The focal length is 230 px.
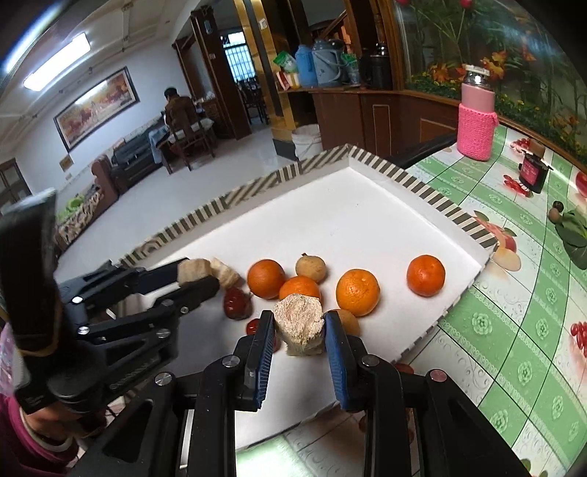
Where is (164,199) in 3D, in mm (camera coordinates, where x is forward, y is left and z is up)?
(2298, 1549, 728)

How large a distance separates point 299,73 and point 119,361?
71.34 inches

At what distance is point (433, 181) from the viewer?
0.270 m

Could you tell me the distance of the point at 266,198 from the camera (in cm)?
26.3

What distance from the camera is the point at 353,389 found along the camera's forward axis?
6.9 centimetres

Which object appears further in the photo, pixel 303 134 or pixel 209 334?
pixel 303 134

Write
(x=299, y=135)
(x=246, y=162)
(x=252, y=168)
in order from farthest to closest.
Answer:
1. (x=246, y=162)
2. (x=252, y=168)
3. (x=299, y=135)

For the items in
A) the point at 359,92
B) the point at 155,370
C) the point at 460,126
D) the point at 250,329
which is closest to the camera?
the point at 155,370

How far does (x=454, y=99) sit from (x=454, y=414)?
53.23 inches

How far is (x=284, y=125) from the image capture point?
187.4cm

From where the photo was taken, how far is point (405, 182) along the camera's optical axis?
0.722ft

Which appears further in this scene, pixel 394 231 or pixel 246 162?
pixel 246 162

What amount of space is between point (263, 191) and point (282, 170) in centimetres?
3.3

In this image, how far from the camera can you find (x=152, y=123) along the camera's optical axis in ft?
10.555

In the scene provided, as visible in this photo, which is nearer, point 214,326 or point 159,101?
point 214,326

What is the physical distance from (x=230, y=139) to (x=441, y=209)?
151.60 inches

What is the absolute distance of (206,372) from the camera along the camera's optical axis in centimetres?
7.0

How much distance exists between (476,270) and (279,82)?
78.11 inches

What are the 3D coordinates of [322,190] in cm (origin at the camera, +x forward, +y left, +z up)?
(26.7, -3.3, 8.6)

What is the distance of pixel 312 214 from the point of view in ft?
0.801

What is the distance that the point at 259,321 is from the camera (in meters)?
0.108

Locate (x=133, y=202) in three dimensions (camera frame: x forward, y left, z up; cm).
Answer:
(266.7, 242.1, 87.8)

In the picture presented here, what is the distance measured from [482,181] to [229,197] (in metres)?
0.374
